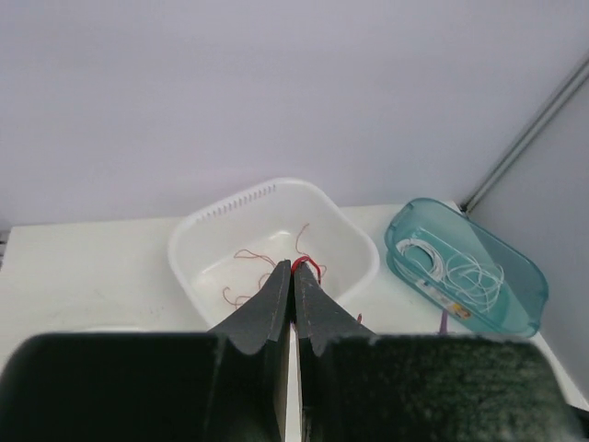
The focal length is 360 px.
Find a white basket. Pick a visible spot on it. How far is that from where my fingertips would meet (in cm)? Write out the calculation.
Where the fingertips would meet: pixel (292, 268), depth ≈ 14.9 cm
White basket: pixel (262, 218), depth ≈ 77.5 cm
Forward = object depth − fingertip depth = 77.5 − 14.9 = 62.6 cm
Right of the fingertips ≈ -7.1 cm
Down from the fingertips ≈ -3.4 cm
Straight-line distance = √(forward² + right² + down²) = √(62.6² + (-7.1)² + (-3.4)²) = 63.1 cm
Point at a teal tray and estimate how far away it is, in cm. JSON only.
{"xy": [426, 220], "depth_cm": 93.4}
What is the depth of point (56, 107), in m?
0.543
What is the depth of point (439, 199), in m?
1.042
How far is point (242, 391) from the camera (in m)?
0.045
